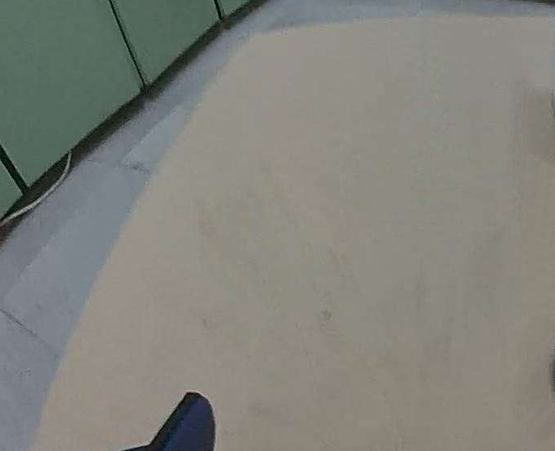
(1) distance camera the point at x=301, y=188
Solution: ~24.5 cm
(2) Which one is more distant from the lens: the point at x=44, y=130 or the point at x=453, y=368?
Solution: the point at x=44, y=130
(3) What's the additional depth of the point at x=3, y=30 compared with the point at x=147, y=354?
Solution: ~86.4 cm
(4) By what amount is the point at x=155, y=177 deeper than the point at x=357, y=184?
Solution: ~5.2 cm
